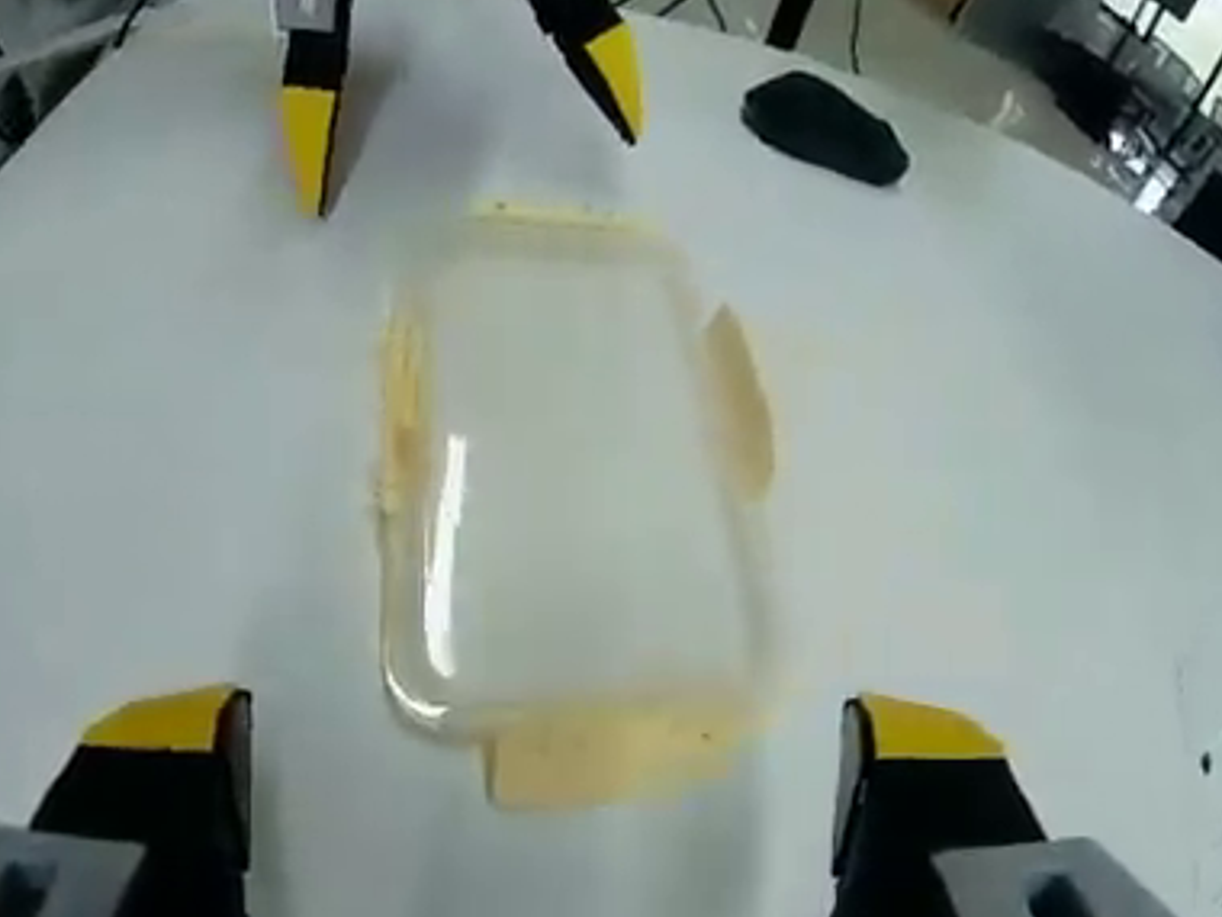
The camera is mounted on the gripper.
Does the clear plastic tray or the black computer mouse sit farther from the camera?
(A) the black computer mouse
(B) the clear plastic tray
A
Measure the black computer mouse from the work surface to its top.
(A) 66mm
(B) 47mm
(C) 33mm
C
